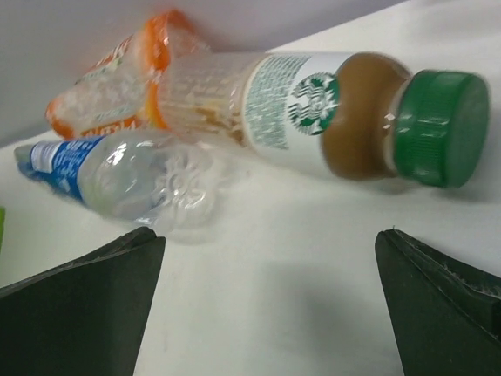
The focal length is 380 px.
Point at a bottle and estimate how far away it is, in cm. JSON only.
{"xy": [348, 119], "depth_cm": 13.1}
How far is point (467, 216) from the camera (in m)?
0.142
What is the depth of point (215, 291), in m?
0.206
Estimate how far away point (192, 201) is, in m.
0.237
